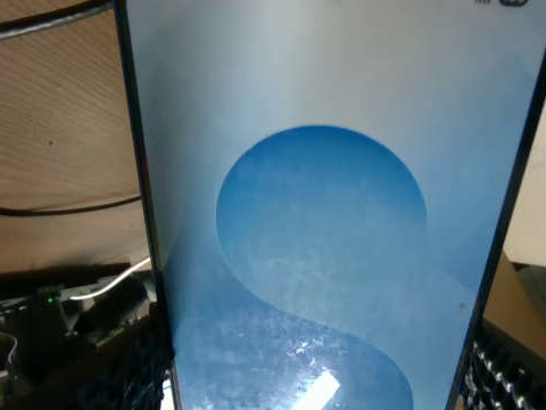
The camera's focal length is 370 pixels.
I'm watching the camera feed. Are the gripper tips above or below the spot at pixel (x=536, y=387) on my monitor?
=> above
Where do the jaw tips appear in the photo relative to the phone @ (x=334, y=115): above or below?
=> below
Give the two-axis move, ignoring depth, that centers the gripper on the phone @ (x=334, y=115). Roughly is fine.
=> right 4 mm / up 57 mm
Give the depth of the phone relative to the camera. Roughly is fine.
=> 68 mm
